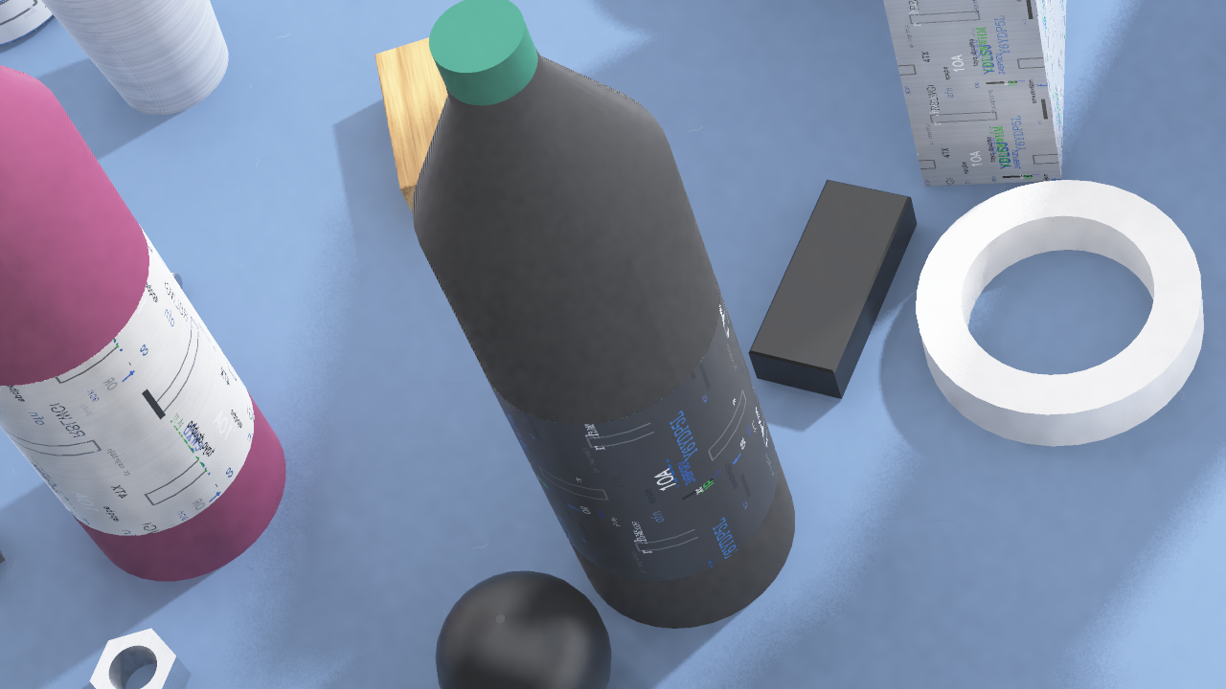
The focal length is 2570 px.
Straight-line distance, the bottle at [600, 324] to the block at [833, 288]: 23.7 cm.
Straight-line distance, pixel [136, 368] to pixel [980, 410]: 32.7 cm.
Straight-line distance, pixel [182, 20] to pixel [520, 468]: 27.8 cm.
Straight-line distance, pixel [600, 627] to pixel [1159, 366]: 23.8 cm.
